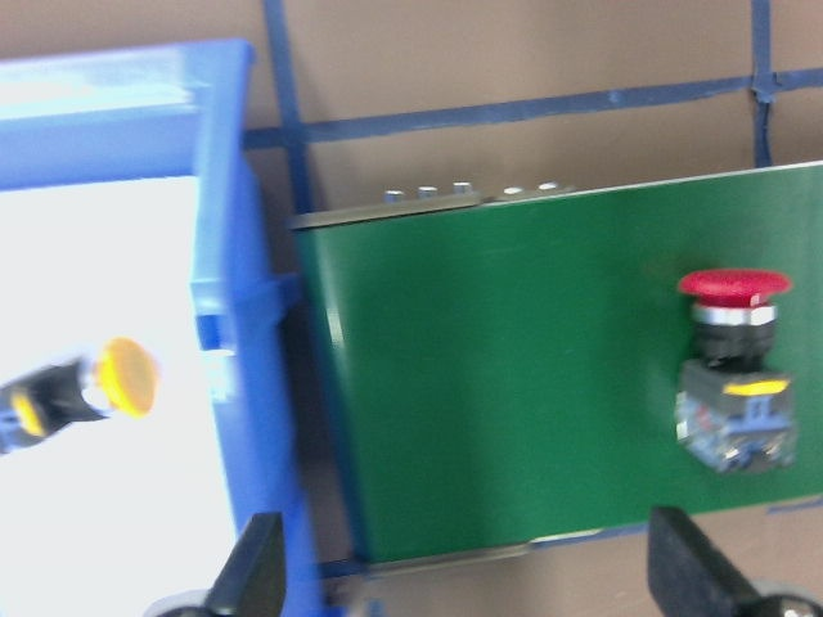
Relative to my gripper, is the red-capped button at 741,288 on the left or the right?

right

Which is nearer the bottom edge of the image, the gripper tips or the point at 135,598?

the point at 135,598

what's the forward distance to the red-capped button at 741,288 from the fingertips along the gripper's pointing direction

8.4 cm

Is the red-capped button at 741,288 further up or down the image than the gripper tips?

up

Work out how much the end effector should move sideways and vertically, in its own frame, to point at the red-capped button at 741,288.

right by 11.6 cm / up by 5.7 cm

